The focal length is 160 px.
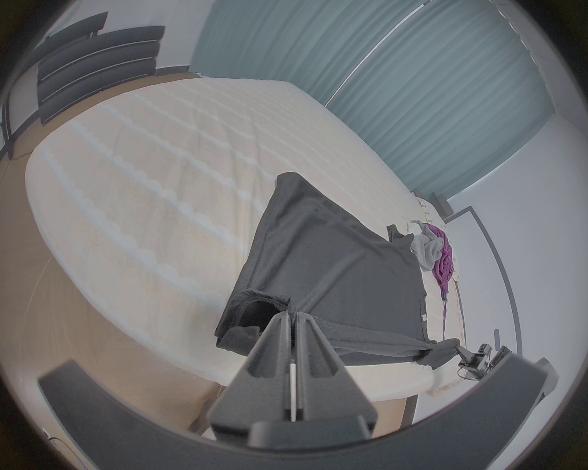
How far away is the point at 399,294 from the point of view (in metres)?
0.359

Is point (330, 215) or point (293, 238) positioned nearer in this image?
point (293, 238)

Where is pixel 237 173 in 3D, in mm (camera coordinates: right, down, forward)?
(-95, -102, 249)

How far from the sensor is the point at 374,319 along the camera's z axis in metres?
0.267

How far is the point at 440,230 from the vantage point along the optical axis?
60.8cm

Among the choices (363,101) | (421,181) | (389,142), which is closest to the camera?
(363,101)

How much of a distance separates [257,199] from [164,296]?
185 mm

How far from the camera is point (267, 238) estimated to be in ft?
0.732

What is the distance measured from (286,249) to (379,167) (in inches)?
37.82

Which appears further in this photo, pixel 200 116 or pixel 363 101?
pixel 363 101

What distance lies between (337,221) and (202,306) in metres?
0.278

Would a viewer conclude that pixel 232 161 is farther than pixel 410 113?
No

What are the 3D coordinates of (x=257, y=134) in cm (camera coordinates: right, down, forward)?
(-8.6, -24.0, 33.6)

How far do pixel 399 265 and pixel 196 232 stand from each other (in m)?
0.512

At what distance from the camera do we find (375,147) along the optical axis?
1320mm

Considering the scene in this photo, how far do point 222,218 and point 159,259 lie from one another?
0.309ft

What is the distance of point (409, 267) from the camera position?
17.98 inches

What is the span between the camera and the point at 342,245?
1.012 ft

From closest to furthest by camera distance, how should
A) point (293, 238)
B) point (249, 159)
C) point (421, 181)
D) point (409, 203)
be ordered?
point (293, 238), point (249, 159), point (409, 203), point (421, 181)

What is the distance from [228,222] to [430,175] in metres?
2.039

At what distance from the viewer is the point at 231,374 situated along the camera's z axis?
13.3 cm

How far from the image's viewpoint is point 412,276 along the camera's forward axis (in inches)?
17.52

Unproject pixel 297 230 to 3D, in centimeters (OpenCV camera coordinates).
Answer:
(0.6, -0.7, 25.4)
